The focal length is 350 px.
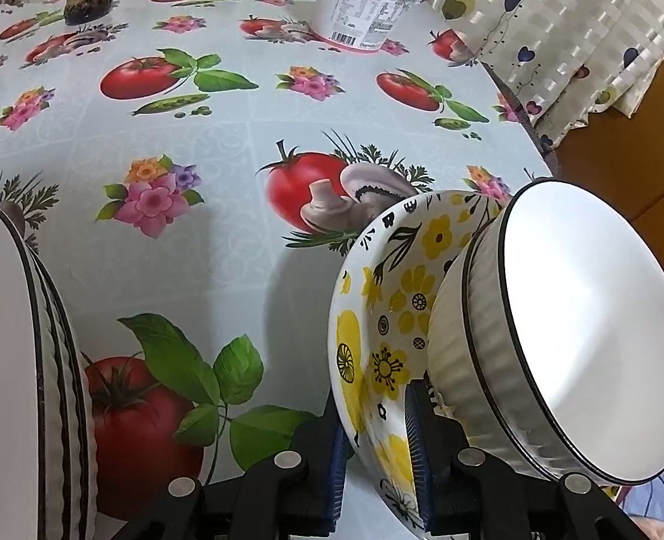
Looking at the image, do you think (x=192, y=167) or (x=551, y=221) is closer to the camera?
(x=551, y=221)

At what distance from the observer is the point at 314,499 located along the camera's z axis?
65mm

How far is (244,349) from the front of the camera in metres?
0.14

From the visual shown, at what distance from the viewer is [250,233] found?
0.17 meters

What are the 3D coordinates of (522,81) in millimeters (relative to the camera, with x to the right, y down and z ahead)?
(469, -504, 713)

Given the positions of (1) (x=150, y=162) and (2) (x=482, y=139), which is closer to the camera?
(1) (x=150, y=162)

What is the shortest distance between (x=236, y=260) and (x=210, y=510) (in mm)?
119

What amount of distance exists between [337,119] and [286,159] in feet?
0.22

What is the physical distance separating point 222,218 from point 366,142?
0.12m

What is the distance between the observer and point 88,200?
155mm

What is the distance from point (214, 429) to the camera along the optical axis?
0.12m

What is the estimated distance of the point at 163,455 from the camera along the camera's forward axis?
0.367 ft

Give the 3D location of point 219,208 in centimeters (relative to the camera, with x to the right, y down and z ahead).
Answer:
(-6.0, -3.3, 17.6)

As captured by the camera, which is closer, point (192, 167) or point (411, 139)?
point (192, 167)

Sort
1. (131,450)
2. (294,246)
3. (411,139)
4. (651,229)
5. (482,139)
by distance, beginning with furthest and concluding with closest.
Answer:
(651,229), (482,139), (411,139), (294,246), (131,450)

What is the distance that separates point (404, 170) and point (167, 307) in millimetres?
179

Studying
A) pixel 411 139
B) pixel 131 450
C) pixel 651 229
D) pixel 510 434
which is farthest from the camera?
pixel 651 229

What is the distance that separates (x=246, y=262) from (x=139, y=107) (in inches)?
5.91

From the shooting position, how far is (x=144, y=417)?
0.12 meters

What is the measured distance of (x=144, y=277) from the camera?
0.479 feet

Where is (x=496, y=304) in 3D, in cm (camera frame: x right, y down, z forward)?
(4.3, 0.9, 8.4)

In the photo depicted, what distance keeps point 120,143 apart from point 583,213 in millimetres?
250

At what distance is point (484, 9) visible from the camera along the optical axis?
49.2 centimetres
